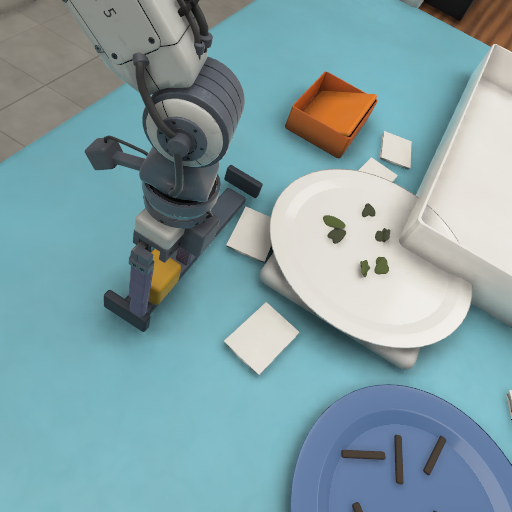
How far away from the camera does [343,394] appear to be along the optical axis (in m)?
0.580

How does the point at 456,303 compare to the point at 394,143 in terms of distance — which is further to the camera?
the point at 394,143

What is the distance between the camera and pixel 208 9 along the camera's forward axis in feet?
8.154

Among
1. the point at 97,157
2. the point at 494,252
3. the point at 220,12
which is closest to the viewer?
the point at 97,157

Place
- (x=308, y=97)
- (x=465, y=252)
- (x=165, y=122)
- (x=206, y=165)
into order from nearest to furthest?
(x=165, y=122)
(x=206, y=165)
(x=465, y=252)
(x=308, y=97)

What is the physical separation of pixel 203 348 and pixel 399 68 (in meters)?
0.874

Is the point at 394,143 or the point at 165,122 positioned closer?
the point at 165,122

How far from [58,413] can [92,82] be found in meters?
1.743

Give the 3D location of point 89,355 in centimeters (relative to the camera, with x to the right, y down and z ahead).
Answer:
(-19.0, 11.3, 52.7)

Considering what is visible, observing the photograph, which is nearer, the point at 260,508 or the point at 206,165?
the point at 206,165

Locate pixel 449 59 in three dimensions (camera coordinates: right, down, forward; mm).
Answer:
(501, -509, 1197)

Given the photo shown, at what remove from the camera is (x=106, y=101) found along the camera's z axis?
2.547 feet

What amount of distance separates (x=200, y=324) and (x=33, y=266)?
0.716 ft

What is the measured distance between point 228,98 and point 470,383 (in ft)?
1.720

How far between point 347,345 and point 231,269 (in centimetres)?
18.9

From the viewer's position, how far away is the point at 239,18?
104.5 centimetres

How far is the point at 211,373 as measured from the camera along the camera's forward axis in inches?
21.72

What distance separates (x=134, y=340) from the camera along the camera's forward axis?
21.69 inches

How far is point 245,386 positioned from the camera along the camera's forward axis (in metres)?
0.553

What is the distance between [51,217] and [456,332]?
59.7 centimetres

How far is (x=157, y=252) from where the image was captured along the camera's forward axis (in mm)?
567

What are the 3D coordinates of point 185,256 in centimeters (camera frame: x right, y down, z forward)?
(-8.6, 0.1, 56.6)

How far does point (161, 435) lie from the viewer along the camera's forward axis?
19.60 inches
